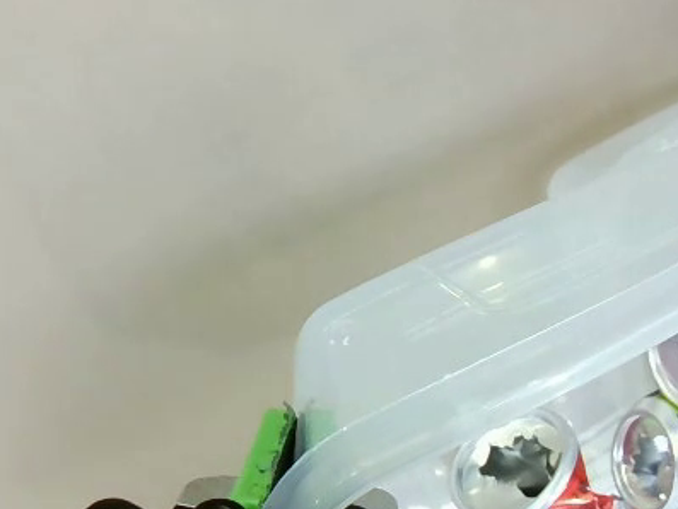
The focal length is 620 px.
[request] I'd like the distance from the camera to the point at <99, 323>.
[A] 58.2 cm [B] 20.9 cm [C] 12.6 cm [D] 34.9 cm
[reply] [D]
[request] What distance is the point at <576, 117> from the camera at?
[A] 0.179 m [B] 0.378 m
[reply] [B]
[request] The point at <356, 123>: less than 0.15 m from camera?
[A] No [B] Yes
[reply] [A]
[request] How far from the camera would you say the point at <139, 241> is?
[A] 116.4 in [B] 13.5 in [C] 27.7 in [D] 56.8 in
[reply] [B]
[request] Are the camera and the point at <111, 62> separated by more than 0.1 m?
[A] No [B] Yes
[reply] [B]
